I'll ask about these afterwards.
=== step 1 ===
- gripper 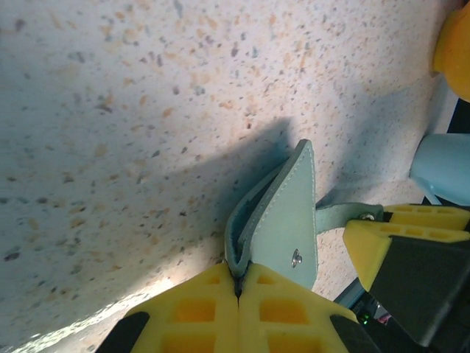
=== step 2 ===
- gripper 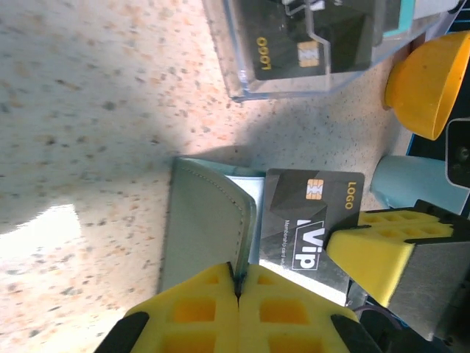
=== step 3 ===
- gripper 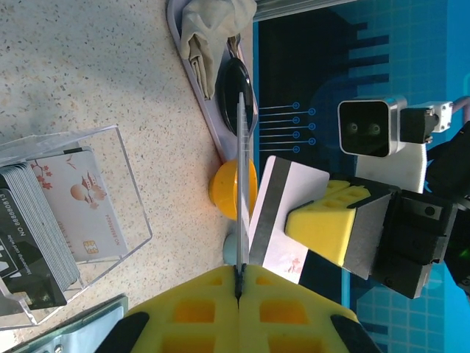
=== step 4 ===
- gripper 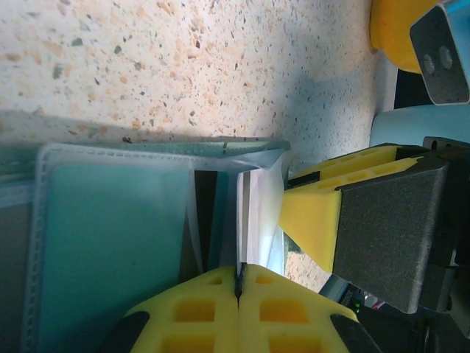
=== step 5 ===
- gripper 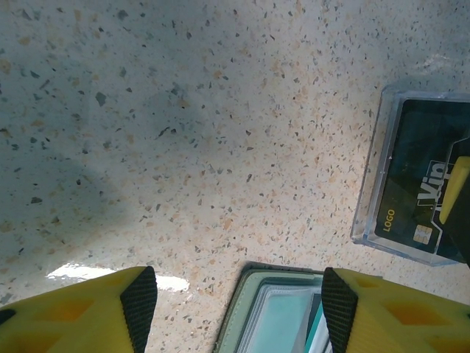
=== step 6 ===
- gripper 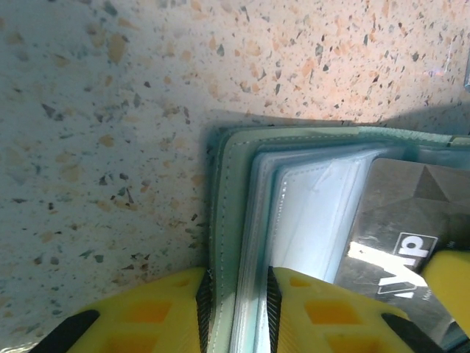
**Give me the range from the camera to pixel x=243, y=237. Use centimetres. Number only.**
8.7

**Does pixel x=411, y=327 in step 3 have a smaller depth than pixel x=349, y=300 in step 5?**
No

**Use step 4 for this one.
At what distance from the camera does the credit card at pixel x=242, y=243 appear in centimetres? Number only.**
9.6

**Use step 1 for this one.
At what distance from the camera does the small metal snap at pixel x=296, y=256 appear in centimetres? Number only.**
13.1

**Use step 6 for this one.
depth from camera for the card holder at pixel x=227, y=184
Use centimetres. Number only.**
7.9

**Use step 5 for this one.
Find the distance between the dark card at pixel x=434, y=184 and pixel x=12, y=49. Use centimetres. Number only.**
20.8

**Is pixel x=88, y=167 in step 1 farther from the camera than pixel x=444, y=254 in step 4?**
No

